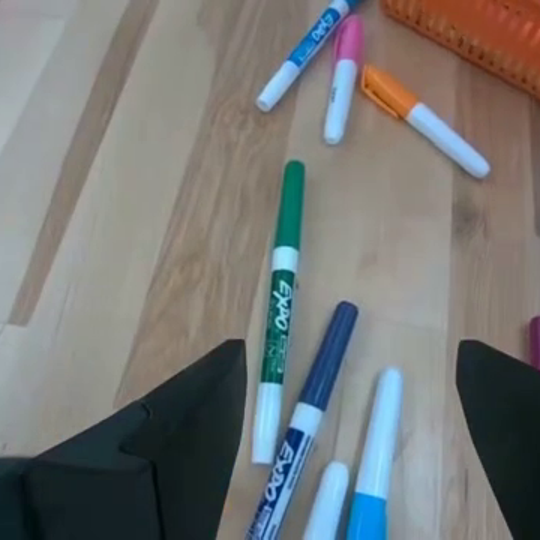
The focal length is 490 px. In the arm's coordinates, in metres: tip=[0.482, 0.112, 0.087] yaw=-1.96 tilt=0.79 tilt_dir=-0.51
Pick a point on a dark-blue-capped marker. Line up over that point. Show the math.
Dark-blue-capped marker: at (320, 384)
Going straight down, the gripper lands at: (309, 414)
Error right in the image ≈ 0.005 m
Error up in the image ≈ 0.013 m
Image right, in the arm's axes = (cos(yaw), sin(yaw)) = (cos(-1.96), sin(-1.96)) = (-0.379, -0.925)
Image up, in the arm's axes = (-sin(yaw), cos(yaw)) = (0.925, -0.379)
Move = error right * image right + error up * image up = 0.005 * (-0.379, -0.925) + 0.013 * (0.925, -0.379) = (0.010, -0.010) m
New position = tip + move = (0.482, 0.112) + (0.010, -0.010) = (0.492, 0.102) m
Length of the move = sqrt(0.010^2 + (-0.010)^2) = 0.014 m
Lined up before moving (within 0.02 m)? 0.014 < 0.02, so yes
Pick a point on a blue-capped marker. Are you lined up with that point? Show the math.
Blue-capped marker: at (326, 30)
Going straight down, the gripper lands at: (309, 414)
Error right in the image ≈ 0.010 m
Error up in the image ≈ 0.208 m
Image right, in the arm's axes = (cos(yaw), sin(yaw)) = (cos(-1.96), sin(-1.96)) = (-0.379, -0.925)
Image up, in the arm's axes = (-sin(yaw), cos(yaw)) = (0.925, -0.379)
Move = error right * image right + error up * image up = 0.010 * (-0.379, -0.925) + 0.208 * (0.925, -0.379) = (0.189, -0.088) m
New position = tip + move = (0.482, 0.112) + (0.189, -0.088) = (0.671, 0.024) m
Length of the move = sqrt(0.189^2 + (-0.088)^2) = 0.208 m
Lined up (within 0.02 m)? 0.208 >= 0.02, so no
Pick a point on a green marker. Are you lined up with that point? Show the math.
Green marker: at (293, 189)
Going straight down, the gripper lands at: (309, 414)
Error right in the image ≈ -0.007 m
Error up in the image ≈ 0.102 m
Image right, in the arm's axes = (cos(yaw), sin(yaw)) = (cos(-1.96), sin(-1.96)) = (-0.379, -0.925)
Image up, in the arm's axes = (-sin(yaw), cos(yaw)) = (0.925, -0.379)
Move = error right * image right + error up * image up = -0.007 * (-0.379, -0.925) + 0.102 * (0.925, -0.379) = (0.097, -0.032) m
New position = tip + move = (0.482, 0.112) + (0.097, -0.032) = (0.579, 0.080) m
Length of the move = sqrt(0.097^2 + (-0.032)^2) = 0.102 m
Lined up (within 0.02 m)? 0.102 >= 0.02, so no
